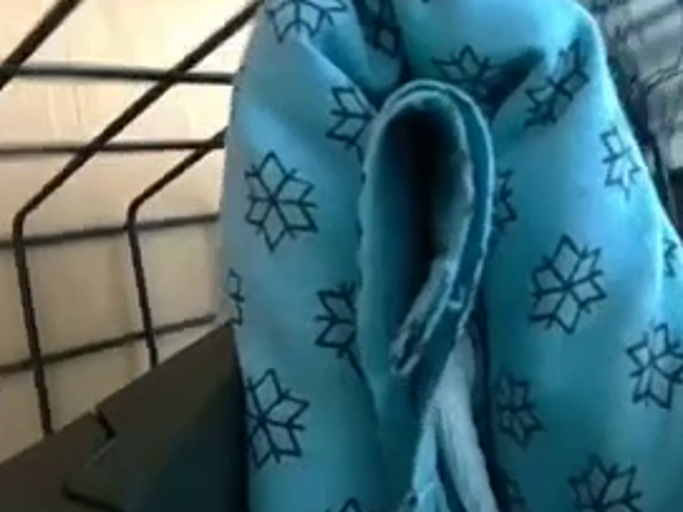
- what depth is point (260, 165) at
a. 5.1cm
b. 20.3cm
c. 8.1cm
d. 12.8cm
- c.
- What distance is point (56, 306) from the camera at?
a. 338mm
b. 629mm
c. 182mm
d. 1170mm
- c.
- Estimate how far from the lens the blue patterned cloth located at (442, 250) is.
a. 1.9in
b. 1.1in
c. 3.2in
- c.
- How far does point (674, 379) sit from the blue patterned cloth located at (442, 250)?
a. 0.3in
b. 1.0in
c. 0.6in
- b.
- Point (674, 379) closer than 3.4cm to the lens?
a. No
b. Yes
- a.
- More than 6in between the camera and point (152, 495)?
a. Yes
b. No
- b.
